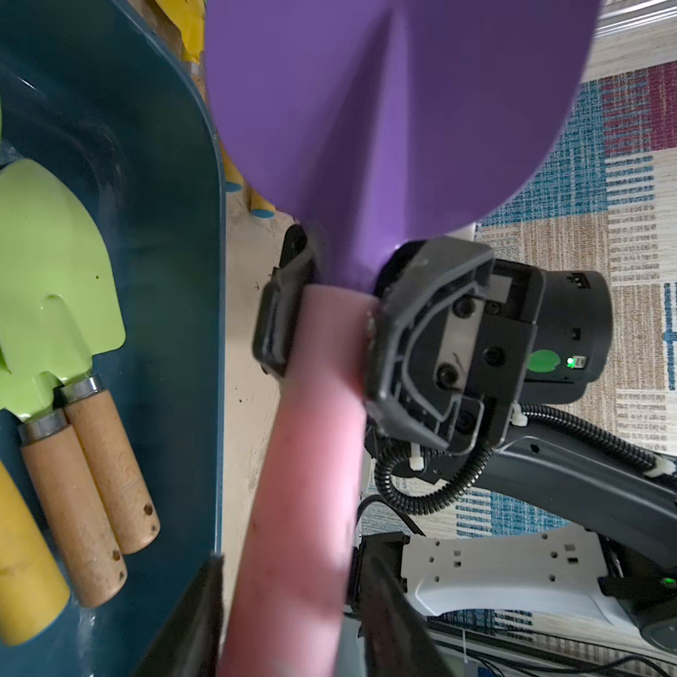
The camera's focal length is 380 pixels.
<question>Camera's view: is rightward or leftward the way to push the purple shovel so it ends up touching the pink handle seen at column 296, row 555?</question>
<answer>leftward</answer>
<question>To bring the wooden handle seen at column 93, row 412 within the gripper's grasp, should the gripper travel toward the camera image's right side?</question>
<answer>no</answer>
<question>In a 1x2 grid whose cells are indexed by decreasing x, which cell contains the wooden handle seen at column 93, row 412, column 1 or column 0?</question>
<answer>column 1</answer>
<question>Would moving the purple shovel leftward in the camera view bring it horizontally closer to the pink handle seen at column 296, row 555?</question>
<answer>yes</answer>
